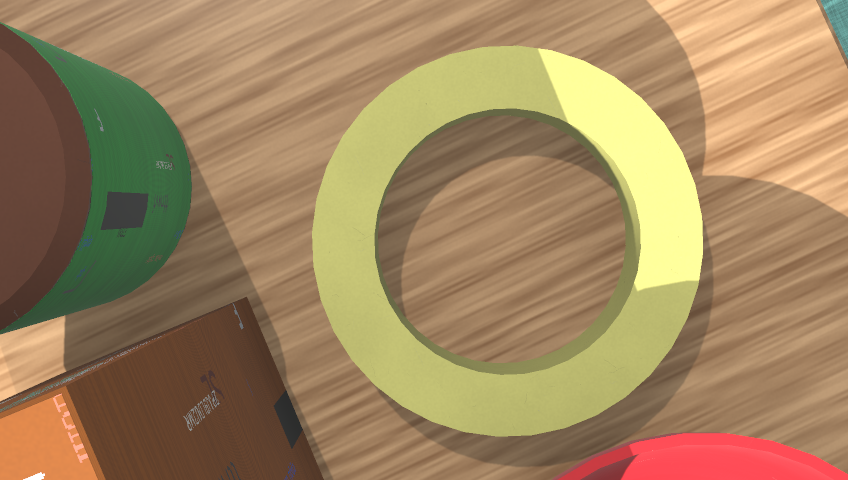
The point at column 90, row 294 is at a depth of 28 centimeters.
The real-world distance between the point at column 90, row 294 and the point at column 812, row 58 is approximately 22 centimeters.
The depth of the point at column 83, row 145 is 23 centimeters.
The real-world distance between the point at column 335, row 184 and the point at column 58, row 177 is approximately 10 centimeters.
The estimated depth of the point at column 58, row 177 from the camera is 23 centimeters.
